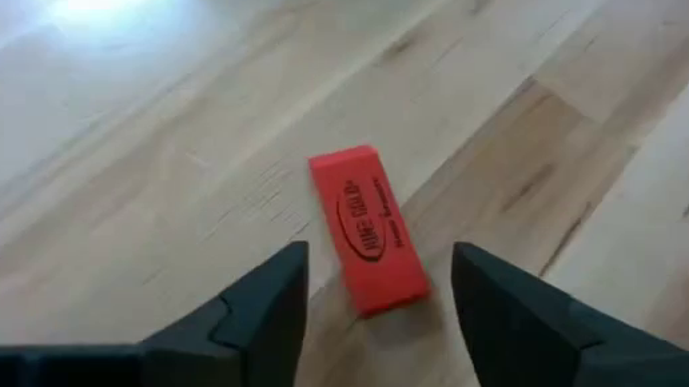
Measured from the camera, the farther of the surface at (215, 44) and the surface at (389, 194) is the surface at (215, 44).
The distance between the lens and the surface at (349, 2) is 17 cm.
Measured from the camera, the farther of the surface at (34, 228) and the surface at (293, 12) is the surface at (293, 12).
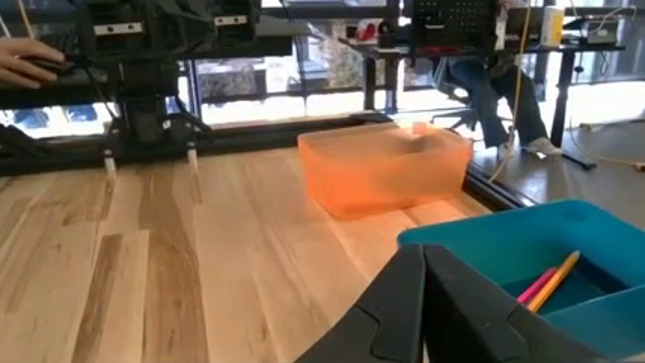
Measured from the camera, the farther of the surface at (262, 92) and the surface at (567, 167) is the surface at (262, 92).
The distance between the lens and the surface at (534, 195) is 268 cm.
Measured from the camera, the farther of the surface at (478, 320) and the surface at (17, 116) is the surface at (17, 116).
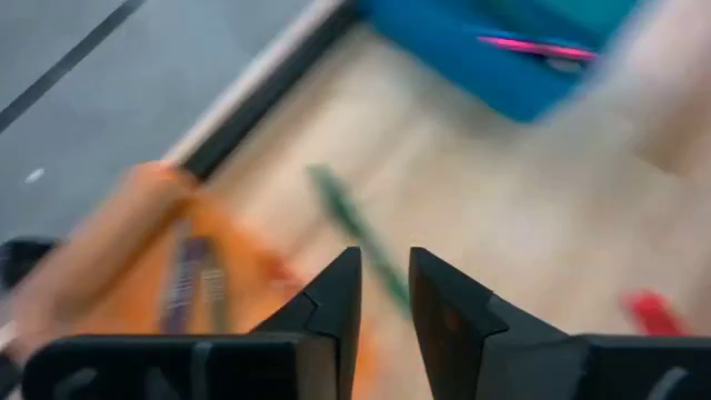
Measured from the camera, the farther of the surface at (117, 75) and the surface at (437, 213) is the surface at (117, 75).
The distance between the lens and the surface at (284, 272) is 26 cm.
